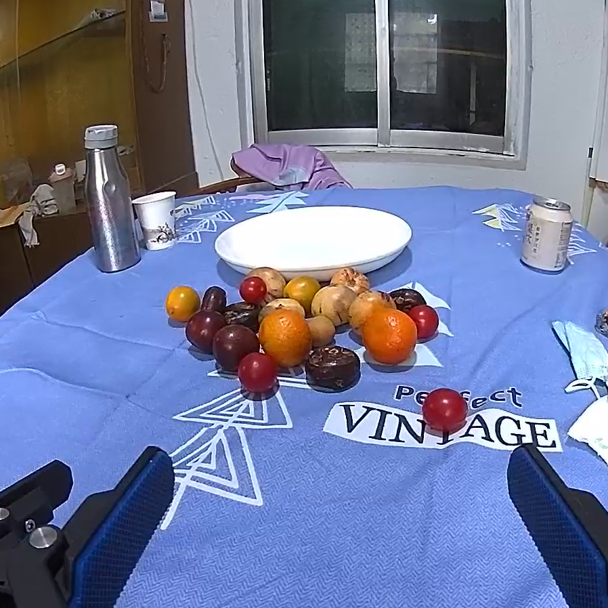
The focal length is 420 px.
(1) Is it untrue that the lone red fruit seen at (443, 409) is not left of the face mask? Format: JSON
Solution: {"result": "yes"}
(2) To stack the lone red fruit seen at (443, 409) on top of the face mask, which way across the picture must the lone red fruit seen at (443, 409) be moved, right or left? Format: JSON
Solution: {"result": "right"}
